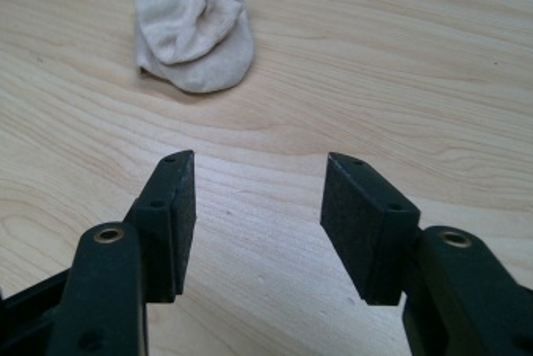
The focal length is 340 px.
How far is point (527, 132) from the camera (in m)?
0.20
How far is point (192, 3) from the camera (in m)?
0.23
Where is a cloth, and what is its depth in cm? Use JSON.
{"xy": [193, 38], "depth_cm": 22.0}
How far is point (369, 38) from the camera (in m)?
0.26
